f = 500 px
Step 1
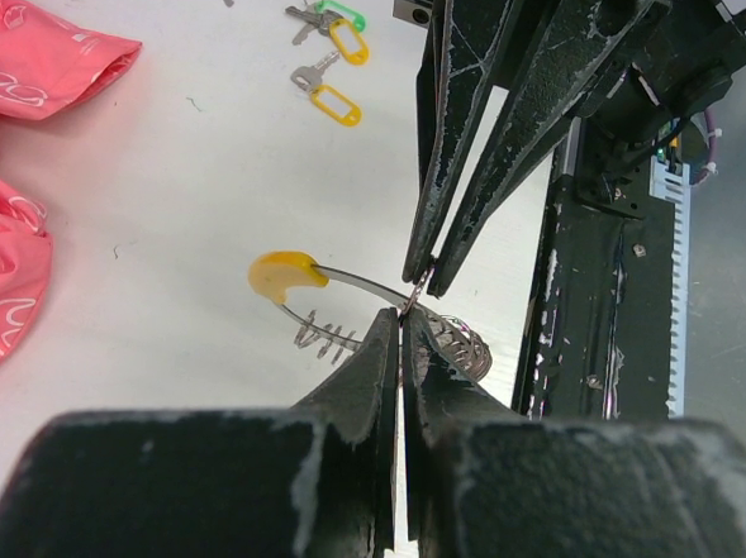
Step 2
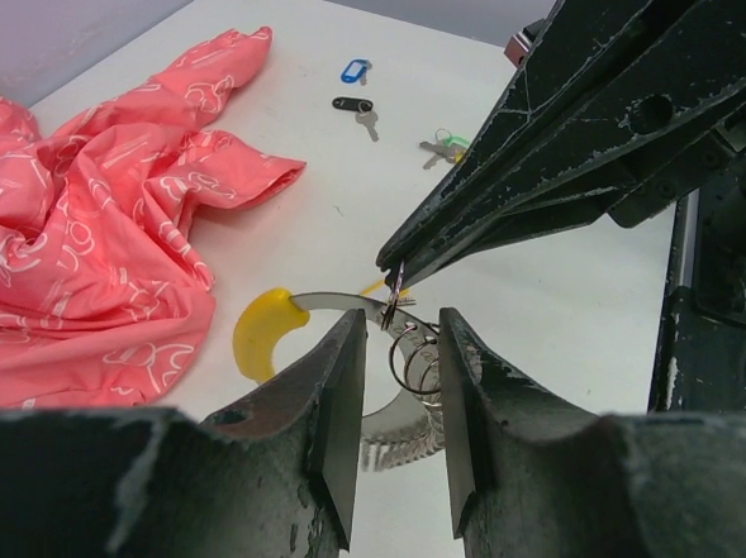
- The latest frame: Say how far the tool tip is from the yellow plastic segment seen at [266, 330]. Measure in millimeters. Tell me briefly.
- I estimate 55 millimetres.
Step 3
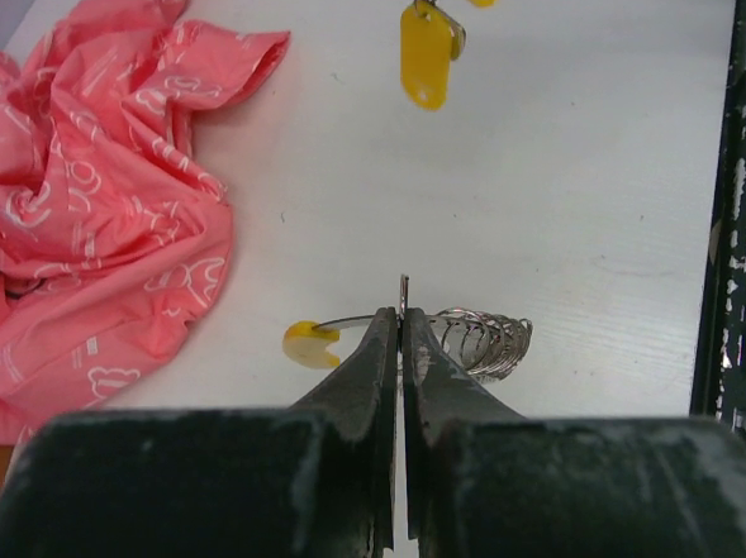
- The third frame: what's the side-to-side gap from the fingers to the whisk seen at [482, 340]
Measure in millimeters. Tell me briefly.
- 27 millimetres to the right, more or less.
